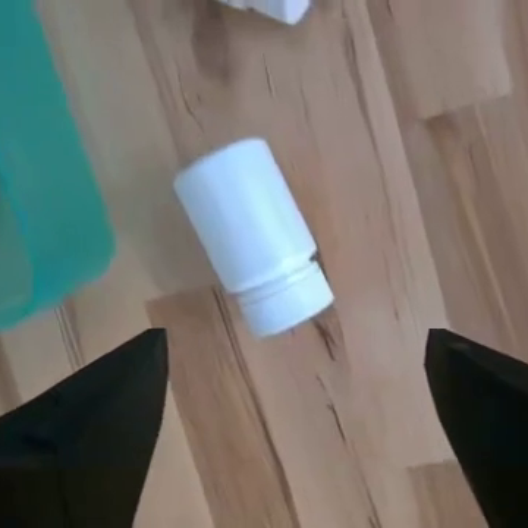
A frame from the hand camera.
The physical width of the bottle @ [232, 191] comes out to 0.038 m.
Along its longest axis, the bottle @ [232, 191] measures 0.069 m.
